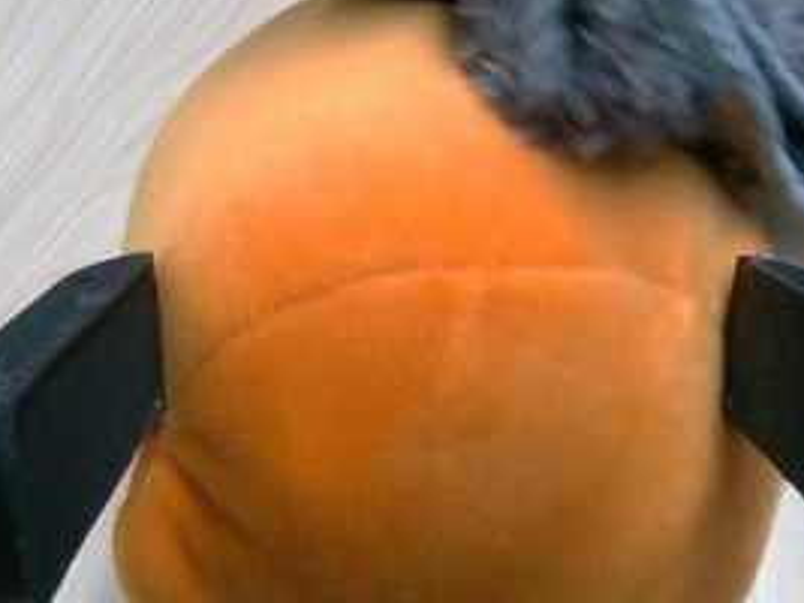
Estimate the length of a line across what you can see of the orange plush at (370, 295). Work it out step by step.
True size ≈ 7.8 cm
Opposite edges: (161, 295), (724, 295)
Apparent size = 724 − 161 = 563 px
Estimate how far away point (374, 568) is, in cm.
8.1
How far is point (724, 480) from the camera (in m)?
0.089
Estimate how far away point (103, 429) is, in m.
0.075
